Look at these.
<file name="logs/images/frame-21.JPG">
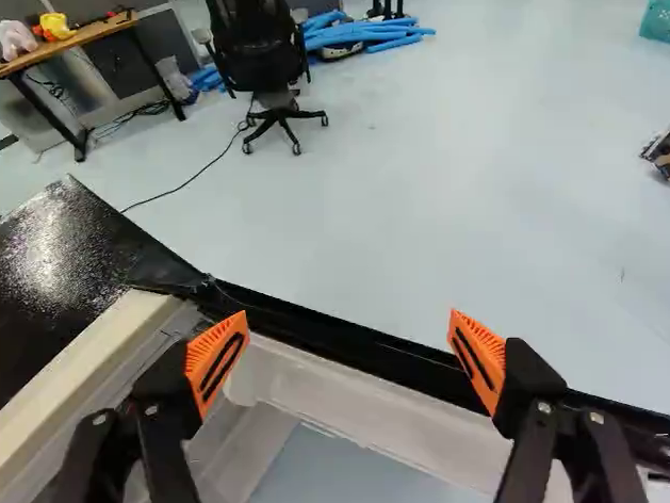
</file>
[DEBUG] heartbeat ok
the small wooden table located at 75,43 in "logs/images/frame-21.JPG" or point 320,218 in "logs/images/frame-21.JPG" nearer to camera point 320,218 in "logs/images/frame-21.JPG"
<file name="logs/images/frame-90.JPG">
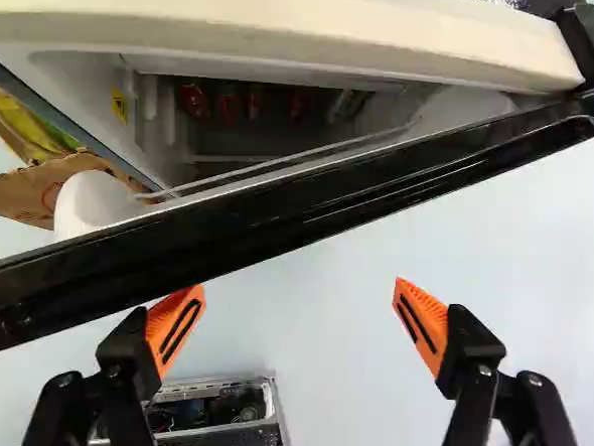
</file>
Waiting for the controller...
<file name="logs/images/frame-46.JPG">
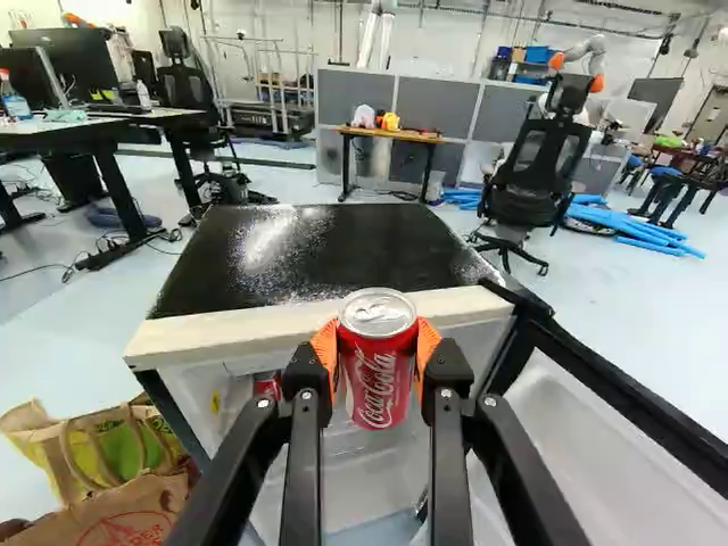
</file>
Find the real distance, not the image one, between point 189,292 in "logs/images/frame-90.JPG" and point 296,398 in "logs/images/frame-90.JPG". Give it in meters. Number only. 0.93
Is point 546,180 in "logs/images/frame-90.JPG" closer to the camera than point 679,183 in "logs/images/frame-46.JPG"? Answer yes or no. yes
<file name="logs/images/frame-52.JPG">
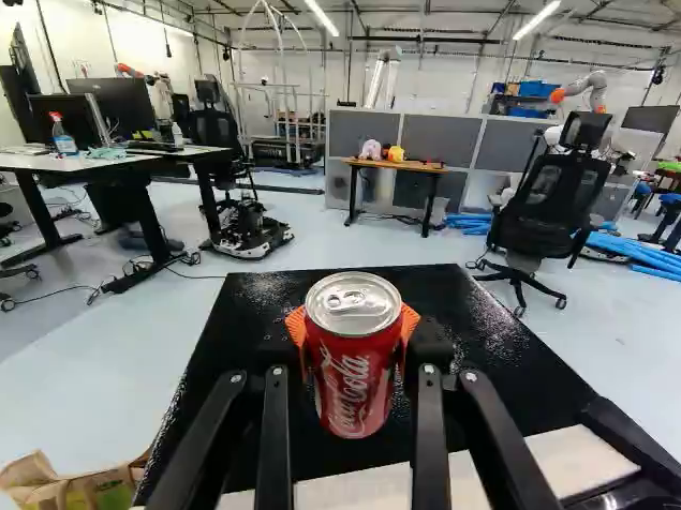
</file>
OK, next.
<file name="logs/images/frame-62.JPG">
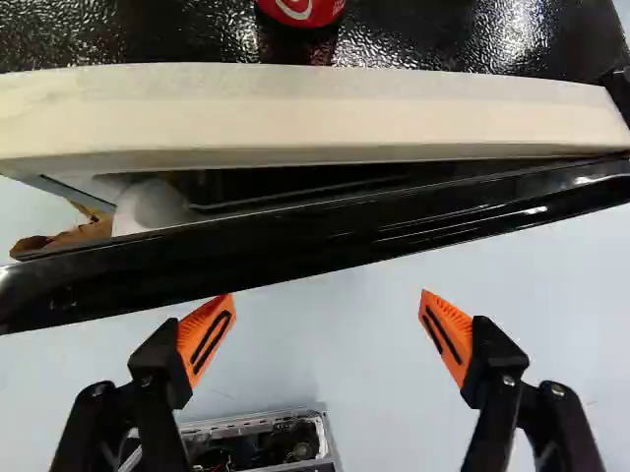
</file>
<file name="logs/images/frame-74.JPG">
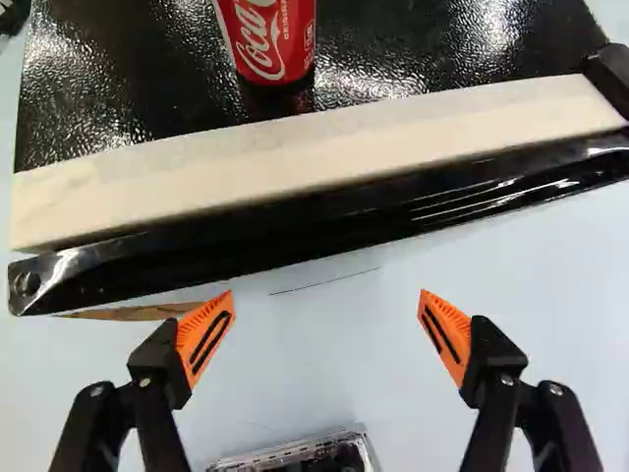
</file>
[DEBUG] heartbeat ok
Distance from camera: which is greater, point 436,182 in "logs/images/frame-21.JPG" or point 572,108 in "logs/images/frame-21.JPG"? point 572,108 in "logs/images/frame-21.JPG"
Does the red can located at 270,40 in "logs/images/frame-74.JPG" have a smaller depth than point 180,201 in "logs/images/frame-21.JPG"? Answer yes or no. yes
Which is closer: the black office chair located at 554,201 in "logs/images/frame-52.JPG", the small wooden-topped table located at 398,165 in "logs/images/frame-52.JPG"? black office chair
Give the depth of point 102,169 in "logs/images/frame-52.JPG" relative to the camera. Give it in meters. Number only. 1.25
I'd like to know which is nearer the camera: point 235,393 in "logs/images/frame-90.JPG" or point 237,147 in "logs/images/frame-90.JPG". point 237,147 in "logs/images/frame-90.JPG"
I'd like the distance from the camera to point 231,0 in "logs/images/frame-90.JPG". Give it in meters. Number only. 0.13
